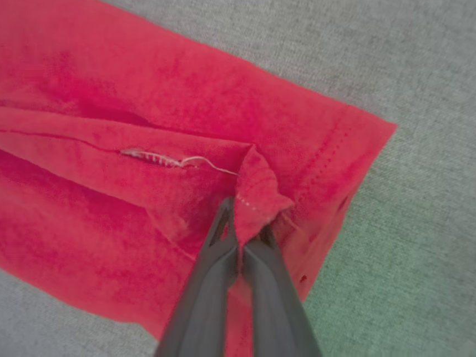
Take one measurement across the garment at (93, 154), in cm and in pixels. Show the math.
True span ≈ 13.4 cm
Endpoints: (38, 287), (148, 22)
Span in the image = √((148 − 38)² + (287 − 22)²) = 287 px
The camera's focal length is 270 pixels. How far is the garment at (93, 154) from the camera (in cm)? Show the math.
Distance = focal length × true span ÷ span in the image = 270 × 13.4 ÷ 287 = 12.6 cm
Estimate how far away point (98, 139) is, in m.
0.12
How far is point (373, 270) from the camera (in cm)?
10.6
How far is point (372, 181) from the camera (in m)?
0.11
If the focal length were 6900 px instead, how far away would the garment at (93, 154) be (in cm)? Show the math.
Distance = focal length × true span ÷ span in the image = 6900 × 13.4 ÷ 287 = 322.2 cm
